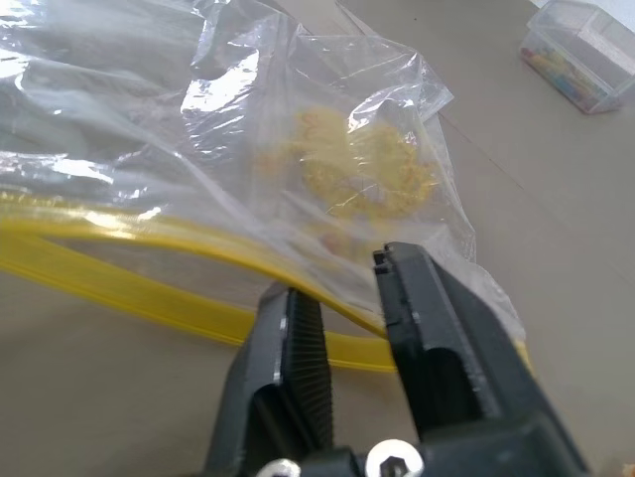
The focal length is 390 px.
Operator: Report the depth value at point (518, 195). I need it in centimetres. Just the number.
Robot: 22.0
Operator: which one closer to camera, point (464, 293) or point (401, 153)?
Robot: point (464, 293)
Operator: how far apart point (518, 195) and point (385, 293)
I need it in centimetres. Just the number.
Robot: 17.9
Operator: If you measured from the camera, would point (619, 122) or point (412, 153) be closer?
Robot: point (412, 153)
Operator: How far back from the lens is point (284, 282)? I need it in centimetres. Just the number.
Robot: 8.3
Operator: How far off is point (401, 153) from point (412, 153)? I need it in centimetres. Just the number.
Robot: 0.6
